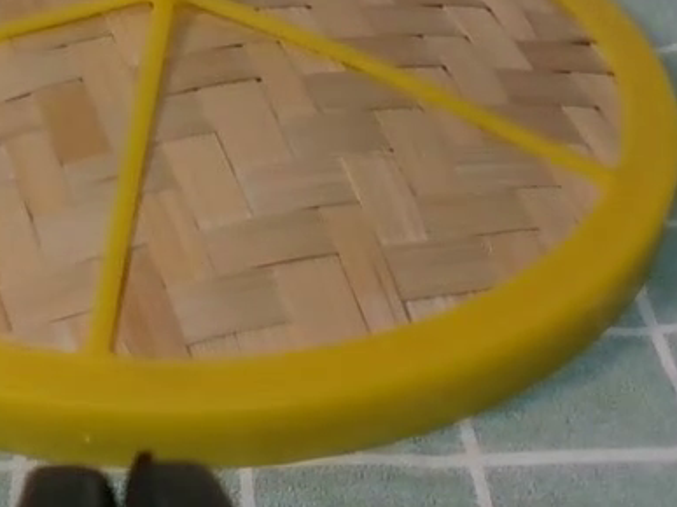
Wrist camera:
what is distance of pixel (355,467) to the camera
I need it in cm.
30.1
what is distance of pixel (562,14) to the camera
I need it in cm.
40.2
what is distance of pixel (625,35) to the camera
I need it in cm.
39.5
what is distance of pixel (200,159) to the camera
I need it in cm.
34.3
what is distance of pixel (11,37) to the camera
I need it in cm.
38.5
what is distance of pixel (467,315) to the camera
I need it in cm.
31.3
